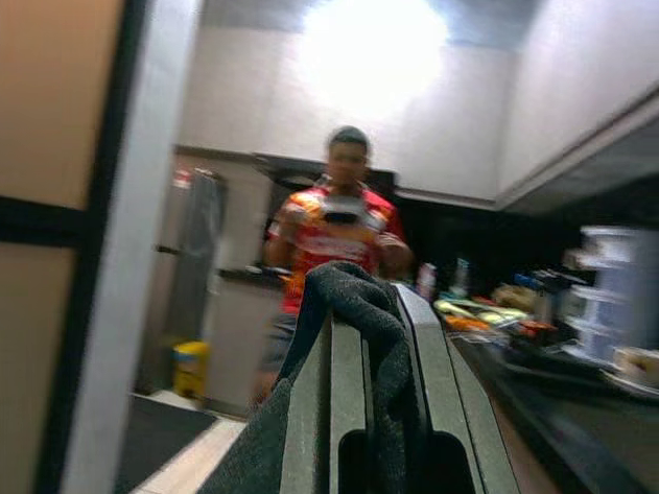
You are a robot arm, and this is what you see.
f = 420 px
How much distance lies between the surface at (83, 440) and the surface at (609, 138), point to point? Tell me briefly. Looks like 145.7 cm.
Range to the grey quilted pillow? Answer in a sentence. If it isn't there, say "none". none
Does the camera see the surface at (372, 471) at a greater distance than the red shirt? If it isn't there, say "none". no
